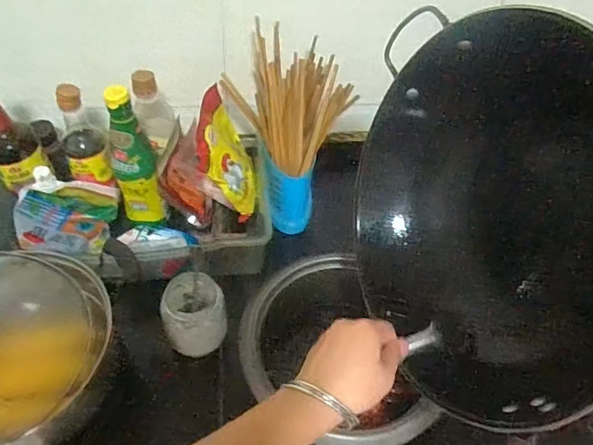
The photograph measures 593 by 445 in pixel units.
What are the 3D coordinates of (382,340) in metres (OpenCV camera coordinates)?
(0.073, 0.100, 0.425)

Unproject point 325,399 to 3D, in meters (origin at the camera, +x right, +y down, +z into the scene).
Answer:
(0.022, 0.136, 0.383)

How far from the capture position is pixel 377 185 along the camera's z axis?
0.56 metres

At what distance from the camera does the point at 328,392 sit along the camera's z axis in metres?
0.39

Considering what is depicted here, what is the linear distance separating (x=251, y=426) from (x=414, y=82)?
35.9cm

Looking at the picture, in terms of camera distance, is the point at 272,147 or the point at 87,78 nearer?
the point at 272,147

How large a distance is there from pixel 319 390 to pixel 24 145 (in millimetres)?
585

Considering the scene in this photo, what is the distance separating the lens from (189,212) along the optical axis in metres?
0.84

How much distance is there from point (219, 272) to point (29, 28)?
59.4 centimetres

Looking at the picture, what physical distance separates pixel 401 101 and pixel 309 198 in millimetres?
355

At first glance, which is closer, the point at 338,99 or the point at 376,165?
the point at 376,165

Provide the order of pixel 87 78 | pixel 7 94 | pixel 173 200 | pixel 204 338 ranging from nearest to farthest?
pixel 204 338, pixel 173 200, pixel 7 94, pixel 87 78

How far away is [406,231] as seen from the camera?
22.32 inches

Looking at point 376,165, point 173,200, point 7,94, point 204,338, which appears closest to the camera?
point 376,165

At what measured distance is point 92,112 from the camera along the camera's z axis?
0.89 m

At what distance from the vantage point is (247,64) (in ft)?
2.78

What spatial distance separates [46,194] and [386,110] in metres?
0.54

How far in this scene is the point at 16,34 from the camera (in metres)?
0.91

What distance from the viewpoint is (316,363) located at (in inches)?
16.15

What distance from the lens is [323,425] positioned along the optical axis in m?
0.38

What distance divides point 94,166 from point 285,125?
0.30 m

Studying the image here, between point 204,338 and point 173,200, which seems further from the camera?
point 173,200

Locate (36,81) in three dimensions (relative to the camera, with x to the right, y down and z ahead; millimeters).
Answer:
(-503, -274, 965)
